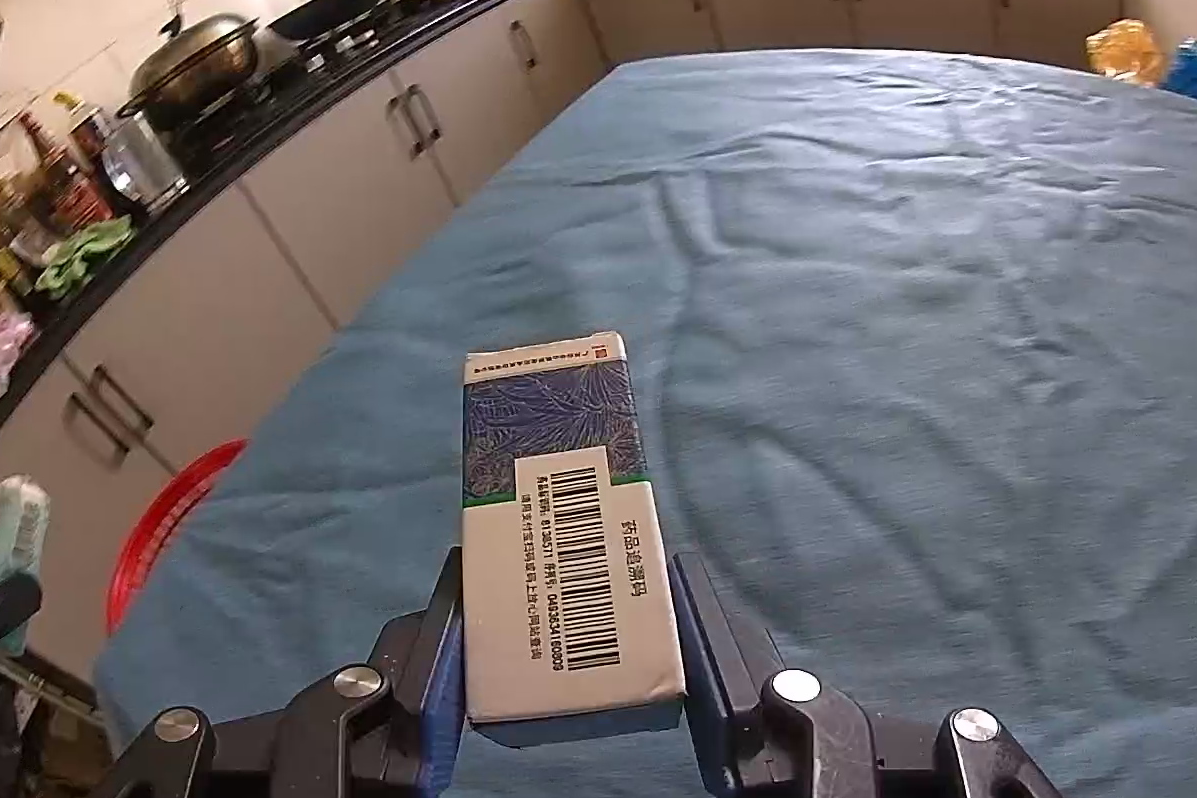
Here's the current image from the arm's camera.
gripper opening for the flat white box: 3 centimeters
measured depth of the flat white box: 10 centimeters
